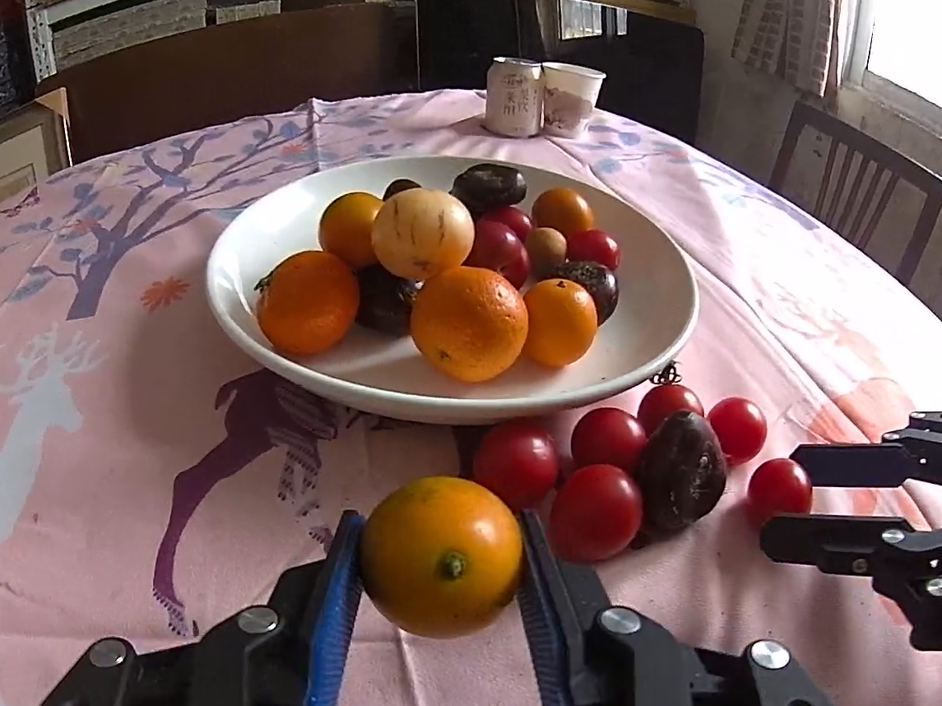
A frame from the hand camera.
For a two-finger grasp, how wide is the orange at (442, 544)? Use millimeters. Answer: approximately 34 millimeters
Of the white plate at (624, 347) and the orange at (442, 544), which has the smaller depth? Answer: the orange
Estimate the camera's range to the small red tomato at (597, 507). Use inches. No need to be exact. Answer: approximately 6 inches
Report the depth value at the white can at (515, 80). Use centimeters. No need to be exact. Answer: approximately 47 centimeters
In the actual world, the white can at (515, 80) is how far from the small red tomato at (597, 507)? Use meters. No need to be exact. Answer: approximately 0.50 meters
